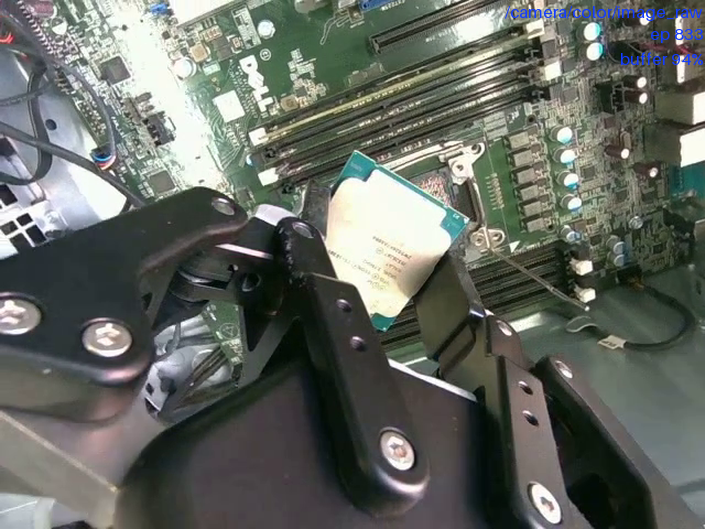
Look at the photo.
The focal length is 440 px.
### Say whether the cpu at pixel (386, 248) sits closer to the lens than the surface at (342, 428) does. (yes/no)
No.

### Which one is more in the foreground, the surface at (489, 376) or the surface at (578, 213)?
The surface at (489, 376), I think.

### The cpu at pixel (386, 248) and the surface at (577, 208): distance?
The distance is about 0.16 m.

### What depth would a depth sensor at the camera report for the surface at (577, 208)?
Roughly 0.25 m from the viewpoint.

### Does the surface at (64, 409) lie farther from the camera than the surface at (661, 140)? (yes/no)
No.

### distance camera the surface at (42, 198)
The depth is 0.26 m.

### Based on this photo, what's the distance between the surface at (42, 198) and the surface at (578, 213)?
approx 0.32 m

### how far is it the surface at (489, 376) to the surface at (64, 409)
Roughly 0.08 m.

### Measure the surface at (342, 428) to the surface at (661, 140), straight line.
About 0.25 m apart.

